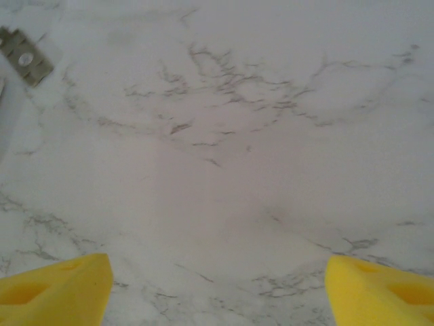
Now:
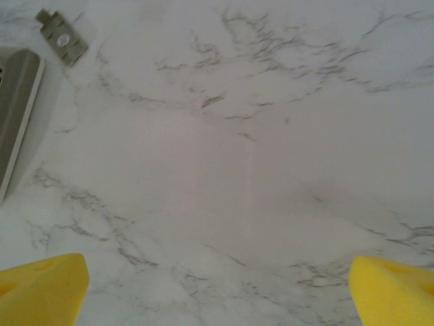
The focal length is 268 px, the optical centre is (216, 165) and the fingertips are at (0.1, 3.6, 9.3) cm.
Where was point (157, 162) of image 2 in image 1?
[127, 185]
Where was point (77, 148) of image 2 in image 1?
[42, 170]
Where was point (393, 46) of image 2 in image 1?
[335, 88]
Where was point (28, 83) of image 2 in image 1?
out of view
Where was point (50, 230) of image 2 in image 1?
[10, 256]
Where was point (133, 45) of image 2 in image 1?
[102, 70]
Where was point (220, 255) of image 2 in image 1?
[189, 273]
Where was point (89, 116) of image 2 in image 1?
[55, 138]
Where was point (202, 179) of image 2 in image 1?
[171, 202]
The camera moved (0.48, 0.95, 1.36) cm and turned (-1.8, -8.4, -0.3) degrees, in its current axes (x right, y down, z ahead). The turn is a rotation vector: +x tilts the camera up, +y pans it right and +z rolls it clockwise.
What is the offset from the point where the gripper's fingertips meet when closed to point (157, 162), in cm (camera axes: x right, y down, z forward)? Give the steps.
Same point in image 1: (127, 185)
Lens distortion: small
Corrected for the turn = (127, 185) rotated by (1.8, 8.4, 0.3) degrees = (169, 176)
Shift in y = 176 - 162 = 14 px
Pixels from centre = 176 - 165 = 11 px
Depth = (focal length * move down - pixels from centre * move ahead) / shift = (268 * 0.95 - 11 * 1.36) / 14 = (254.6 - 14.96) / 14 = 239.64 / 14 = 17.1 cm
Right of the camera = (x - centre x) * depth / focal length = (157 - 216) * 17.1 / 268 = -3.8 cm
Down from the camera = (y - centre y) * depth / focal length = (162 - 165) * 17.1 / 268 = -0.2 cm
From the fingertips = (right, down, depth) - fingertips = (-3.8, -0.2, 17.1) - (0.1, 3.6, 9.3) = (-3.9, -3.8, 7.8) cm
Would the fingertips close on that exact spot? no
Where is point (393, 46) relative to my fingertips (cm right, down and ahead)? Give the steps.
Same point in image 1: (335, 88)
Lens distortion: small
Corrected for the turn = (335, 88) rotated by (1.8, 8.4, 0.3) degrees = (388, 73)
Shift in y = 73 - 46 = 27 px
Pixels from centre = 73 - 165 = -92 px
Depth = (focal length * move down - pixels from centre * move ahead) / shift = (268 * 0.95 - (-92) * 1.36) / 27 = (254.6 - (-125.12)) / 27 = 379.72 / 27 = 14.1 cm
Right of the camera = (x - centre x) * depth / focal length = (393 - 216) * 14.1 / 268 = 9.3 cm
Down from the camera = (y - centre y) * depth / focal length = (46 - 165) * 14.1 / 268 = -6.3 cm
From the fingertips = (right, down, depth) - fingertips = (9.3, -6.3, 14.1) - (0.1, 3.6, 9.3) = (9.2, -9.9, 4.8) cm
Would the fingertips close on that exact spot? no
